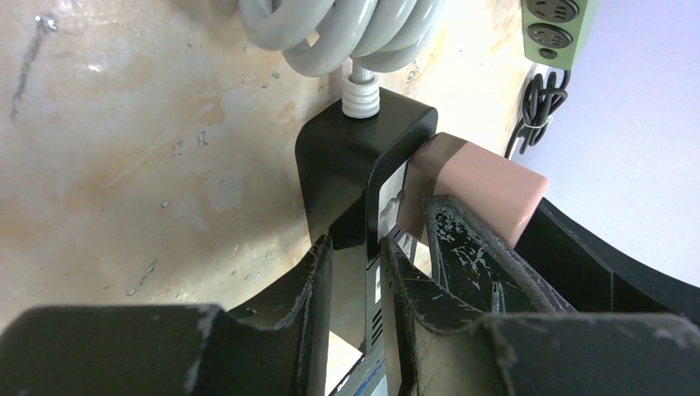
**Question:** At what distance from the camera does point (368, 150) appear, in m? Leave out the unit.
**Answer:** 0.11

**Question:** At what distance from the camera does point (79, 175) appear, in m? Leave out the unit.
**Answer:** 0.07

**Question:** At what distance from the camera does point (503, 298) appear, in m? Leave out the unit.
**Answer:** 0.11

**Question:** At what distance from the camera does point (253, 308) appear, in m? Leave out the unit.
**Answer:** 0.08

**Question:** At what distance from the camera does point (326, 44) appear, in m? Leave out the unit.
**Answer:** 0.08

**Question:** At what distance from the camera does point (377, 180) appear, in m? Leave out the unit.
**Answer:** 0.12

